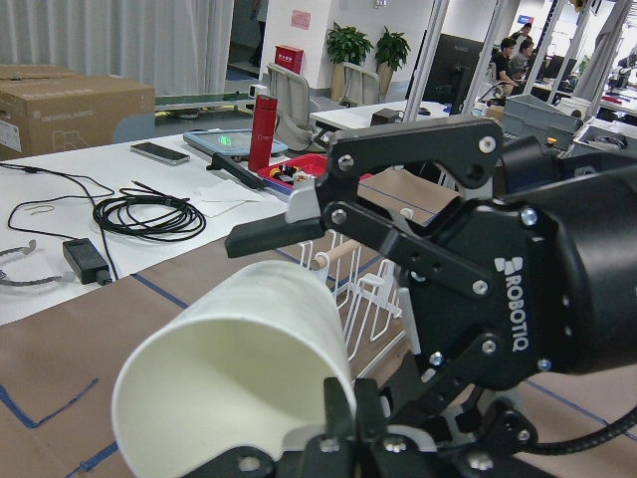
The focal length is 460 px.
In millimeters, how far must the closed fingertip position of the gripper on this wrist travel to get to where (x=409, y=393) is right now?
38

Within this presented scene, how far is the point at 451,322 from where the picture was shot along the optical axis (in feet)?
0.583

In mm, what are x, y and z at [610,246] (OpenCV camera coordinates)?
(95, 2, 151)

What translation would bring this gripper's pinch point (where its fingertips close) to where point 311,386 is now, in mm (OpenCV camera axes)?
(-17, 4, 35)

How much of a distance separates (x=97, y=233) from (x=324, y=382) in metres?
0.907

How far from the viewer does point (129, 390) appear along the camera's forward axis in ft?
0.519

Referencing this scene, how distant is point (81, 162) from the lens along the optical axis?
1.225 meters

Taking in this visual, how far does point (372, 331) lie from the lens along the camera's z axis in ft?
2.268

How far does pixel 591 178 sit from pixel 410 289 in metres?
0.078

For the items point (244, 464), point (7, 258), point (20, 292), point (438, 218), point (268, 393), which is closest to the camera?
point (244, 464)

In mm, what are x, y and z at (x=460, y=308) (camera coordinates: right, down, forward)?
(53, 26, 175)

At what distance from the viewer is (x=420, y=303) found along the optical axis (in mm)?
176

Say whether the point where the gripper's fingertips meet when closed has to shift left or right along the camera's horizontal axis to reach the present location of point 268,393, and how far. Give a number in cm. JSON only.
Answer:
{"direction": "left", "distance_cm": 3.6}

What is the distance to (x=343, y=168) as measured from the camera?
0.517 feet

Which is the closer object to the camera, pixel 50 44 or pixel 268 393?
pixel 268 393

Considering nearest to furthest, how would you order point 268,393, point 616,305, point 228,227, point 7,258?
point 616,305
point 268,393
point 7,258
point 228,227

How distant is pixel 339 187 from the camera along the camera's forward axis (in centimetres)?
16.2

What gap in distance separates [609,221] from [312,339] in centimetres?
10.7

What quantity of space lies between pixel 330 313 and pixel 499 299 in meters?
0.065

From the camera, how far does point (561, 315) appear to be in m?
0.163

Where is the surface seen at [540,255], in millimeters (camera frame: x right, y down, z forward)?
(79, 5, 166)

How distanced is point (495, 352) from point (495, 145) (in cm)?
7.6

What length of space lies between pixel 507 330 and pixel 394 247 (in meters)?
0.057

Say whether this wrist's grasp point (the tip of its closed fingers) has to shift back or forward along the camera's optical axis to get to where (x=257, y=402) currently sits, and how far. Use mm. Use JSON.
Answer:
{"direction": "forward", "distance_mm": 39}

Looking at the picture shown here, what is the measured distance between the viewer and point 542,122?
2.198m

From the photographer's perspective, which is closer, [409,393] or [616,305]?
[616,305]
